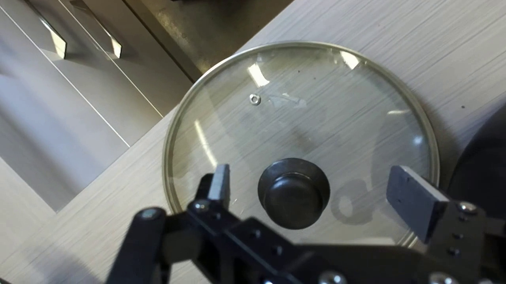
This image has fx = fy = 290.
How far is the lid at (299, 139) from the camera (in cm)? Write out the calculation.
True span ≈ 24.1 cm
Opposite edges: (177, 109), (438, 174)
Span in pixels = √((438 − 177)² + (174 − 109)²) = 269 px
Distance = focal length × true span ÷ span in pixels = 290 × 24.1 ÷ 269 = 26.0 cm
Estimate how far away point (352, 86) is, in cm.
24.8
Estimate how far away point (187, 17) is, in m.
1.120
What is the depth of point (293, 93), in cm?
25.6
